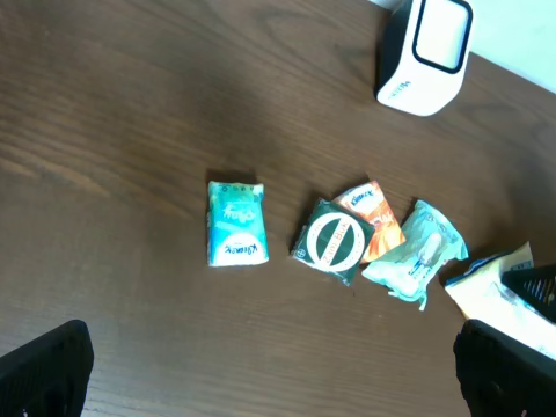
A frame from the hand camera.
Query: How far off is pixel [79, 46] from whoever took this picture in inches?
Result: 13.7 in.
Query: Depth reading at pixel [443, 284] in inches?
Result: 17.4 in.
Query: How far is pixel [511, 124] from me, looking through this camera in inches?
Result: 21.7 in.
